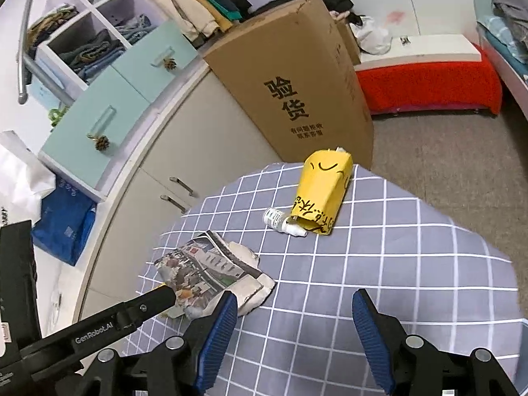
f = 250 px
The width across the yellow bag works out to 5cm.
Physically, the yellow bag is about 10cm in length.
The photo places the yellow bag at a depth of 25cm.
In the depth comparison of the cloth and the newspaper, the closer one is the cloth.
